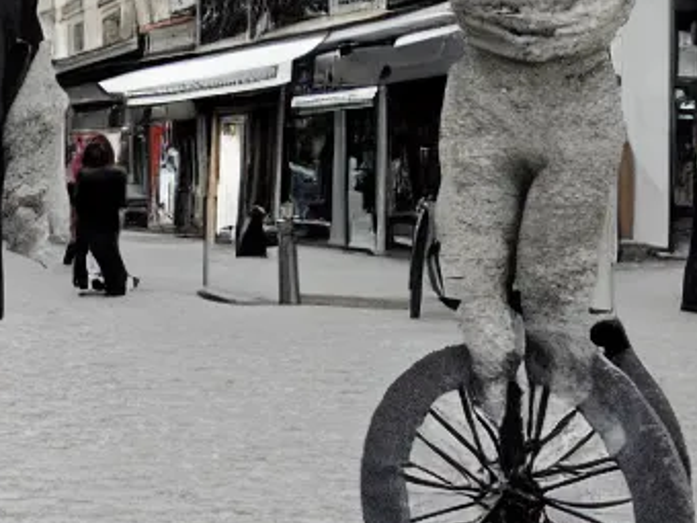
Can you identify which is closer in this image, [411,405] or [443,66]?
[411,405]

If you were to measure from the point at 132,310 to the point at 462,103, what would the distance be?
9.43 m

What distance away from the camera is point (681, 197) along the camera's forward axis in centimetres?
1750

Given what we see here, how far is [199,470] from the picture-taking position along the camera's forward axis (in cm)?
520

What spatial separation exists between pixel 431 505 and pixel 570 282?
769 mm

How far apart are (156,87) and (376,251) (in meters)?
4.16

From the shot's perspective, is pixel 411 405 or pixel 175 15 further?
pixel 175 15

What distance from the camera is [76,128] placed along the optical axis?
3391cm

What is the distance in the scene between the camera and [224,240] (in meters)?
22.9

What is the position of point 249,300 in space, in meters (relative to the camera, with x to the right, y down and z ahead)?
(-0.86, 0.34, 13.03)

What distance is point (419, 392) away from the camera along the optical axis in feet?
10.4

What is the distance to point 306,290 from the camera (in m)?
14.2

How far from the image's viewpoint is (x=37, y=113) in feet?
10.5

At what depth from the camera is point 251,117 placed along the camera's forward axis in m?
26.0

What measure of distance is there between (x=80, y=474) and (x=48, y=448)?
0.57 m

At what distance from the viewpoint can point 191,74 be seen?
1919 cm

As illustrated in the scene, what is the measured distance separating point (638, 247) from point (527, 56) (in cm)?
1450

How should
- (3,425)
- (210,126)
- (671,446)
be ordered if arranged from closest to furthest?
(671,446) → (3,425) → (210,126)

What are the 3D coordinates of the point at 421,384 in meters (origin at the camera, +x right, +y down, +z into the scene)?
(0.15, 0.26, 3.18)

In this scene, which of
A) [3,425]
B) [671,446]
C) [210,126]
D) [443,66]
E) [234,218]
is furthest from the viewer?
[210,126]

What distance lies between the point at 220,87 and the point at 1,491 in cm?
1306

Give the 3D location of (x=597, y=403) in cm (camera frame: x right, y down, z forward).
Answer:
(47, 27, 290)

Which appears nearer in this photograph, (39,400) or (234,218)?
(39,400)
